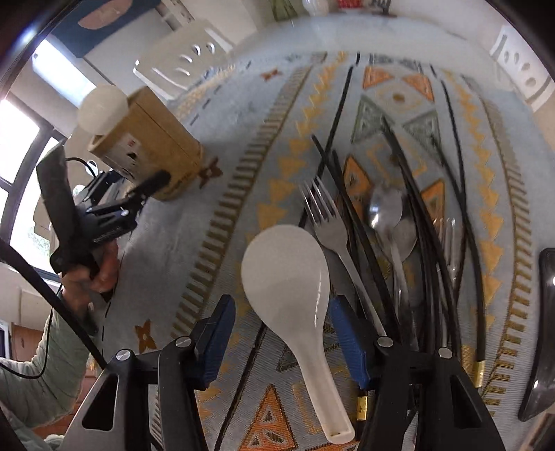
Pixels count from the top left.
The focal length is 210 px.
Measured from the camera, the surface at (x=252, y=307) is 15 cm away.
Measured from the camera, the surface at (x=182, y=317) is 18 cm away.
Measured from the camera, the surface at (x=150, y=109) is 15 cm away.
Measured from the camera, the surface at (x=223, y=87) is 29 cm away.
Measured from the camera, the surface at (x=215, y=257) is 18 cm away.
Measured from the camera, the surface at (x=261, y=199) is 19 cm away.
